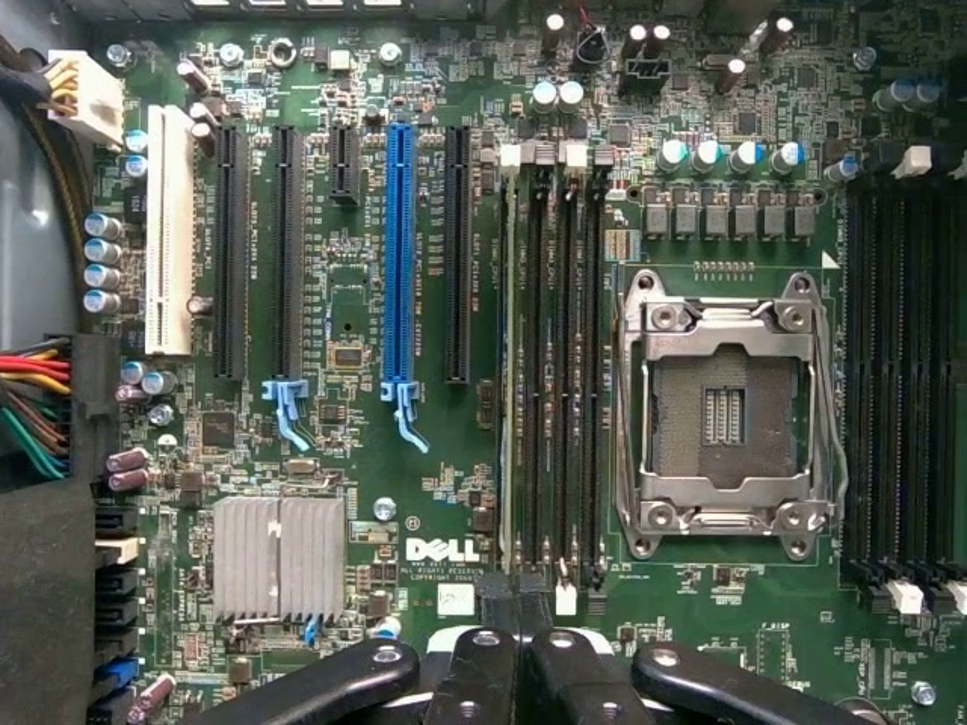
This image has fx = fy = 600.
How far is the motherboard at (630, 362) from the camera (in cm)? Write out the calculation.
True size ≈ 30.4 cm
Edges: (124, 362), (952, 362)
Apparent size = 952 − 124 = 828 px
Distance = focal length × true size ÷ apparent size = 600 × 30.4 ÷ 828 = 22.0 cm
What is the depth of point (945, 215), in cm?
21.3
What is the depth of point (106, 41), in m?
0.222
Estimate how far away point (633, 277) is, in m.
0.218
